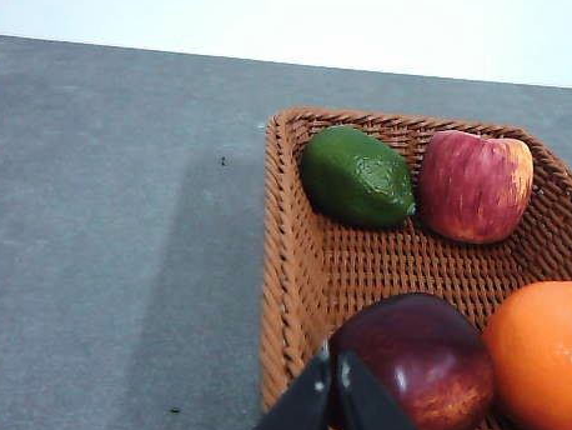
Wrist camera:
<question>Quick check: how far is the dark red fruit seen at column 416, row 365 from the basket seen at column 279, row 259 in mm?</question>
<answer>79 mm.</answer>
<question>Distance of the dark red fruit seen at column 416, row 365 from the lens in mm?</question>
<answer>194 mm.</answer>
<question>Report the point-to-point distance between the streaked red apple seen at column 473, row 184 and the surface at column 5, row 346. Use mm.</question>
<answer>261 mm.</answer>
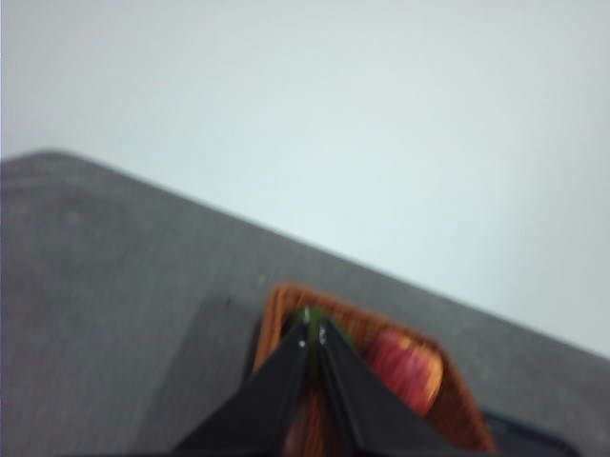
<question>Quick check: how far is the apple seen at column 405, row 367 from the basket seen at column 276, row 314 in mm?</question>
<answer>118 mm.</answer>
<question>Distance of the basket seen at column 276, row 314 from the lens in mm?</question>
<answer>378 mm.</answer>
<question>Report the point-to-point distance between the surface at column 550, row 324 and the surface at column 526, row 144. Use mm.</question>
<answer>361 mm.</answer>
